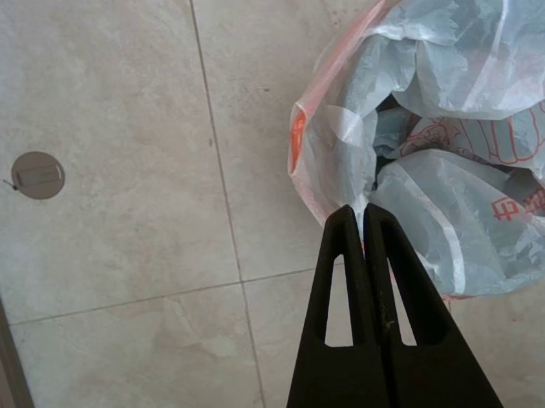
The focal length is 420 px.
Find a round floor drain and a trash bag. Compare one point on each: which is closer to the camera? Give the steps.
Round floor drain: pixel (36, 168), depth ≈ 52.4 cm
Trash bag: pixel (472, 105), depth ≈ 34.4 cm
Depths: 34.4 < 52.4
Answer: trash bag
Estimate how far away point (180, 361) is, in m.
0.596
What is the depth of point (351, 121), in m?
0.304
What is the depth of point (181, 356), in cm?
59.5
